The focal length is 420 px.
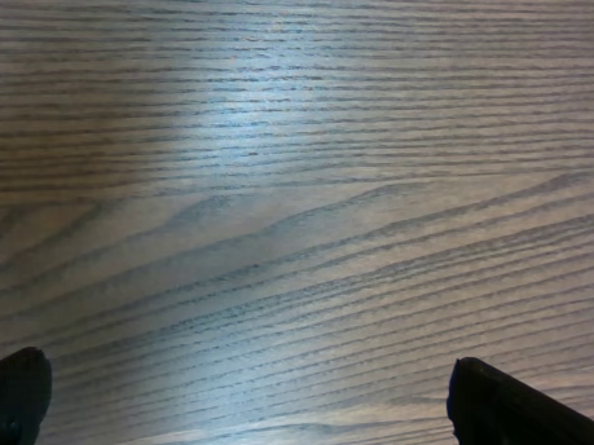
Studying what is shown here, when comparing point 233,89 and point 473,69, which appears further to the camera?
point 473,69

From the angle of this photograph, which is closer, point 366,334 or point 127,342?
point 127,342

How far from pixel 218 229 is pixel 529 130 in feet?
0.524

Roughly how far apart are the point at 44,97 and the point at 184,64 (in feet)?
0.186

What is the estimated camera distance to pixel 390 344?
0.226 meters

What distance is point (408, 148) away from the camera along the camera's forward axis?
20.2cm

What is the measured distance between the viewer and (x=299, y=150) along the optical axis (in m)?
0.189

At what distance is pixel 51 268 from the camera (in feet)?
0.558

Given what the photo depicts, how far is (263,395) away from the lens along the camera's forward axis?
8.37 inches

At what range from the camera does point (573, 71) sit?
217mm

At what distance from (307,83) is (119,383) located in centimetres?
16.2

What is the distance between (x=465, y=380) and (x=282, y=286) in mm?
116

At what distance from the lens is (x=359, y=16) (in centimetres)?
18.2

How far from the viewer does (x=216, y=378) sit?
203 millimetres

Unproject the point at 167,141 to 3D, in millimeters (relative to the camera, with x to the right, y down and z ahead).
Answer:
(-55, -34, 172)

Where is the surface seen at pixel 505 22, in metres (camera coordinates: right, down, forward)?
(0.094, -0.091, 0.201)

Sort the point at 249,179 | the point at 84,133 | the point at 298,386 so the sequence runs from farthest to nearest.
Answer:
1. the point at 298,386
2. the point at 249,179
3. the point at 84,133

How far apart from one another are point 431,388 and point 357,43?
185 mm

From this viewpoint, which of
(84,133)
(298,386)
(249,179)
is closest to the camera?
(84,133)

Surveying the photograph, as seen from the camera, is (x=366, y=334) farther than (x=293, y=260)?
Yes

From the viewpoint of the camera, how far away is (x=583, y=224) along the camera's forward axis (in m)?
0.241

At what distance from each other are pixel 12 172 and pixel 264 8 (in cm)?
12.2

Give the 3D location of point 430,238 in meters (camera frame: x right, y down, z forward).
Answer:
(0.065, 0.008, 0.217)
